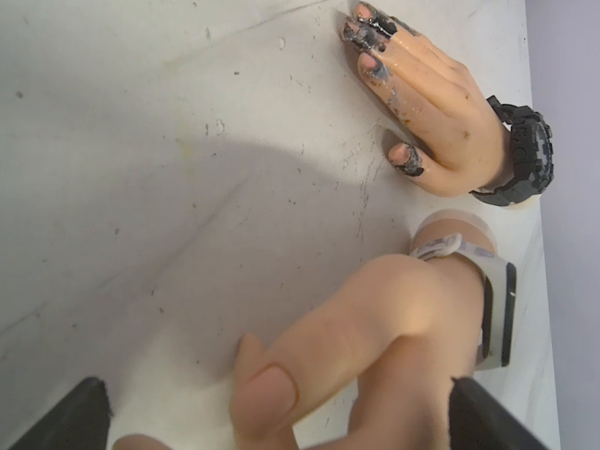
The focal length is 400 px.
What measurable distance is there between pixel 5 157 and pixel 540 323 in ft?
1.964

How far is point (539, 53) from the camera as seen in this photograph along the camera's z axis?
2.033 feet

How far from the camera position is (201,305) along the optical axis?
14.0 centimetres

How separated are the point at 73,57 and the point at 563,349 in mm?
718

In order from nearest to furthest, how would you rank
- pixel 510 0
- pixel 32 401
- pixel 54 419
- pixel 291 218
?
1. pixel 54 419
2. pixel 32 401
3. pixel 291 218
4. pixel 510 0

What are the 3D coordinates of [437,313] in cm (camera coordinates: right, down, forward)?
(4.5, 2.6, 13.6)

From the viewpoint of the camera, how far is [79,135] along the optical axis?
10.8 centimetres

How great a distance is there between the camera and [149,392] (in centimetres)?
12.6

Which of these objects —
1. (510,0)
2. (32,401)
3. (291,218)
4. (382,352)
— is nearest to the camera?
(32,401)

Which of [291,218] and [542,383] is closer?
[291,218]

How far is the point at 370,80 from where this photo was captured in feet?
0.660

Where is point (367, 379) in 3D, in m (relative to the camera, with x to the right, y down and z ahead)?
(0.019, 0.041, 0.123)

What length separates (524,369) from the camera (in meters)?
0.463

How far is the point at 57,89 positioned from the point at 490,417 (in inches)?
5.01

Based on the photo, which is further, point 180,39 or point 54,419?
point 180,39

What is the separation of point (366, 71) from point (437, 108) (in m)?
0.057

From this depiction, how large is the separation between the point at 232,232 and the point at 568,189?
62.5 cm

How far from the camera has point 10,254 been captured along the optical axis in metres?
0.097

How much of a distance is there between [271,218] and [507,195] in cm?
21.4

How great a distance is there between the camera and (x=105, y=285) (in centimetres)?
11.5

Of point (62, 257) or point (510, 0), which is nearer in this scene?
point (62, 257)

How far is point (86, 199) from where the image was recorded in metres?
0.110

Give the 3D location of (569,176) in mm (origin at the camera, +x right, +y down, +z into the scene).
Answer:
(400, -71, 605)
